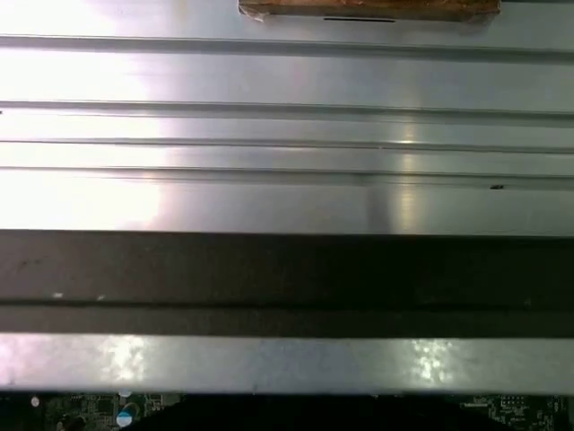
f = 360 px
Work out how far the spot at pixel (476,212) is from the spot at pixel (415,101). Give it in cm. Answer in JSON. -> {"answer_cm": 7.9}
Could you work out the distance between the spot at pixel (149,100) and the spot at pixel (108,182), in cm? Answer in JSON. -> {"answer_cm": 5.6}
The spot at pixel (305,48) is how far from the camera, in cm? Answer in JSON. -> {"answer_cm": 21.7}
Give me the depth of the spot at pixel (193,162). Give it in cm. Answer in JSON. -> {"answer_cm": 21.9}
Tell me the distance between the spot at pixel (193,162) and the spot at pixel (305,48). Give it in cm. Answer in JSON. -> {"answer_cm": 9.8}
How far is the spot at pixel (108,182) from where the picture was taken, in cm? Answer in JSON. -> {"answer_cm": 21.9}
